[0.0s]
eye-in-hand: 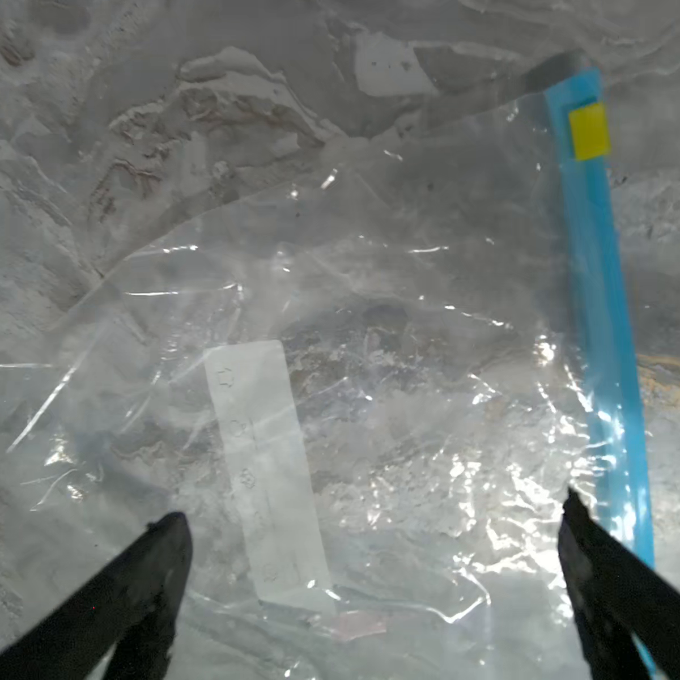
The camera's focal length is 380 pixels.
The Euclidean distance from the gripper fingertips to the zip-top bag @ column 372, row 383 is 7.8cm.
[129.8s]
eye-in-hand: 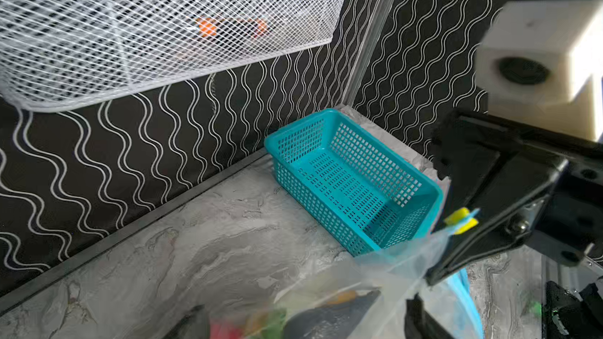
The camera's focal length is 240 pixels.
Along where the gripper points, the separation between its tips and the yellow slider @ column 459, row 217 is 4.3cm.
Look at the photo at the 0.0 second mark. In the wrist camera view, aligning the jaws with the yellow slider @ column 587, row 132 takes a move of 7.0cm right and 8.3cm up.
